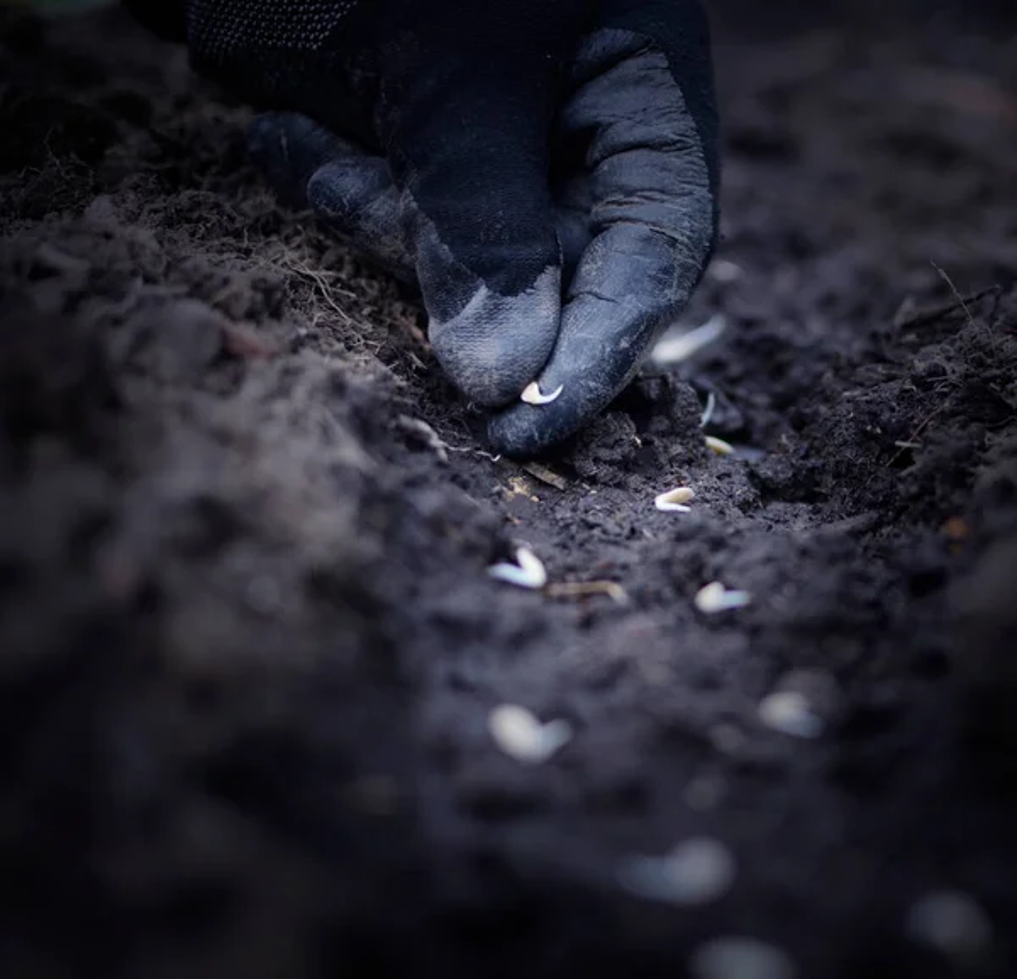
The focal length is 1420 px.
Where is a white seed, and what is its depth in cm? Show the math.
Location: (682, 873)
Edge pixels: (619, 881), (734, 868)
Apparent size = sqrt((734 - 619)^2 + (881 - 868)^2) = 116 px
Physical size ≈ 1.4 cm
Depth = focal length * physical size / apparent size = 1420 * 1.4 / 116 = 17.1 cm
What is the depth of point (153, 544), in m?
0.176
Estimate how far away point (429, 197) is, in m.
0.248
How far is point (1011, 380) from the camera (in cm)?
24.3
